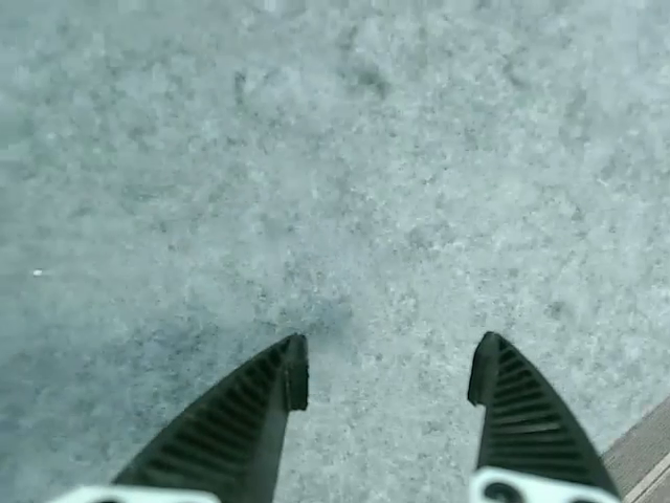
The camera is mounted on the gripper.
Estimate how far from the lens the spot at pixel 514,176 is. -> 6.6 inches
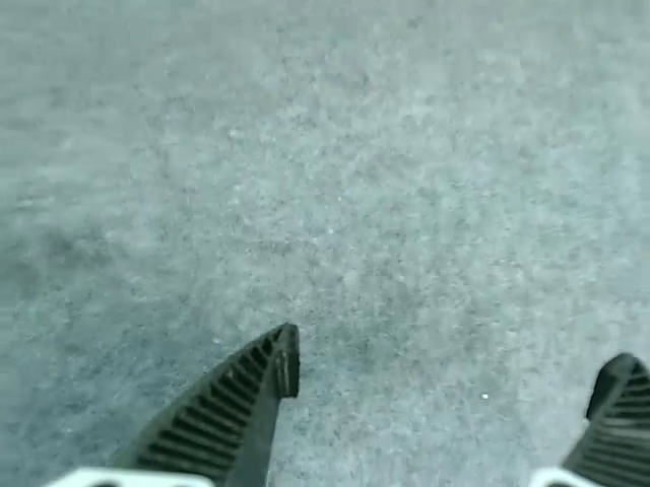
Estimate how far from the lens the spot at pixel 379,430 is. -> 6.9 inches
